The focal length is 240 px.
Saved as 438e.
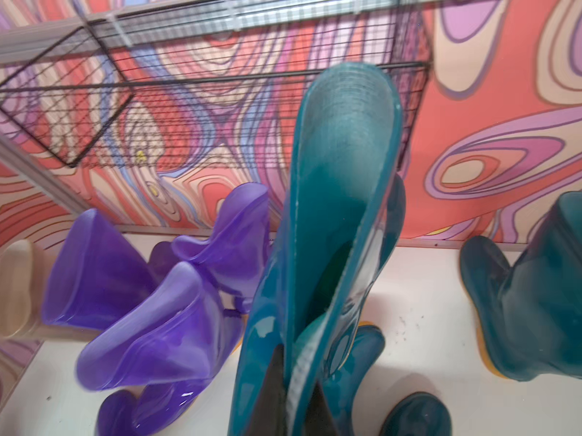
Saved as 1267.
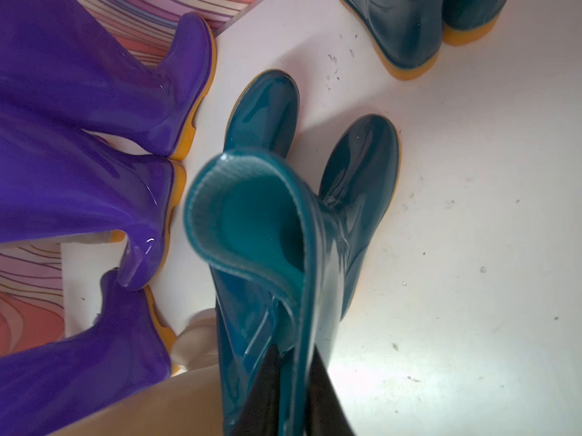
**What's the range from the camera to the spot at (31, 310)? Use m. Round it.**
0.65

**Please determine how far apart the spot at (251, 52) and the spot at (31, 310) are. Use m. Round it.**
0.82

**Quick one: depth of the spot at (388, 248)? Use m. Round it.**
0.30

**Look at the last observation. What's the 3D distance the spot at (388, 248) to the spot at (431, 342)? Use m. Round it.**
0.11

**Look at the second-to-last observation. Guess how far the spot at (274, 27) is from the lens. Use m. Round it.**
0.31

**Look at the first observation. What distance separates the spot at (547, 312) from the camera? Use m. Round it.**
0.28

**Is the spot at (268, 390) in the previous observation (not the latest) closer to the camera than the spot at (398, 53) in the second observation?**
Yes

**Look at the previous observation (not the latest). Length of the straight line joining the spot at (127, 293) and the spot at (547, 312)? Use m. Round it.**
0.58

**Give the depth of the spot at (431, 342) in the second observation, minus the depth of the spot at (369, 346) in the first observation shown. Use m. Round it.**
-0.11

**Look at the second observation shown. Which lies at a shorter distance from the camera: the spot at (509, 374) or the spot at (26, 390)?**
spot at (509, 374)

